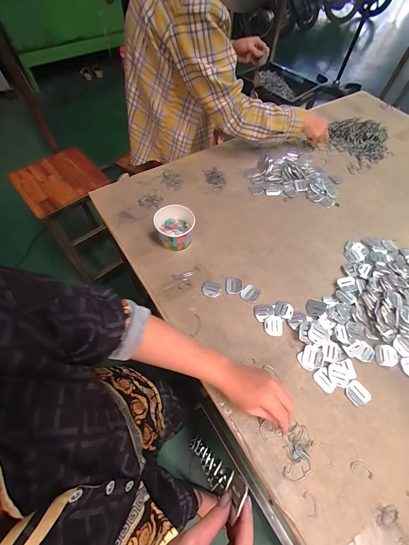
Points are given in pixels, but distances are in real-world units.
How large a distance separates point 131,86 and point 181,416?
0.962 metres

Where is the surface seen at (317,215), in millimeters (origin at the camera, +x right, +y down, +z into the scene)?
(320, -160, 707)

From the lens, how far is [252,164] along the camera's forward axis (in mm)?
801

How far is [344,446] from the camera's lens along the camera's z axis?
1.405ft

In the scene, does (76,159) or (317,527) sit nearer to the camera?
(317,527)

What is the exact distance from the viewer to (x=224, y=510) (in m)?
0.268

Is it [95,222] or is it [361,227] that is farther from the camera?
[95,222]

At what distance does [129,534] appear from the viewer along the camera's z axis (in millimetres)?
396

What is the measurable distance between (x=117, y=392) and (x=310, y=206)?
679 mm

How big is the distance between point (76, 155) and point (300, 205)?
0.911 metres

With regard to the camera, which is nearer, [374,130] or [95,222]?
[374,130]

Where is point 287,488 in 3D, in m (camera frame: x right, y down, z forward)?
(0.132, 0.342, 0.396)

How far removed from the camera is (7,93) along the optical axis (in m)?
2.016

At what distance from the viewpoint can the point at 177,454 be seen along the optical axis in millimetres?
1069

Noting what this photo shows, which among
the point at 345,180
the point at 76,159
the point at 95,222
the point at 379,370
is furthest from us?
the point at 95,222

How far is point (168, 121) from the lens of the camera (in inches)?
29.97

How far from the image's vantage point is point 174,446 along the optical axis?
1074mm

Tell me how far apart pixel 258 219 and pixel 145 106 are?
1.658 feet

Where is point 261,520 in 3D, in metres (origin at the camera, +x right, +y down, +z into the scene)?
(0.216, 0.940, 0.949)

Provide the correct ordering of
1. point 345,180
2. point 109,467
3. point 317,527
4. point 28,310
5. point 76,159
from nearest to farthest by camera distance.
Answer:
point 28,310, point 109,467, point 317,527, point 345,180, point 76,159

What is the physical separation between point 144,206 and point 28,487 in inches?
23.98

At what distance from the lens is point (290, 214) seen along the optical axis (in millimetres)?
700

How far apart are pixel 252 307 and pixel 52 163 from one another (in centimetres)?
101.5
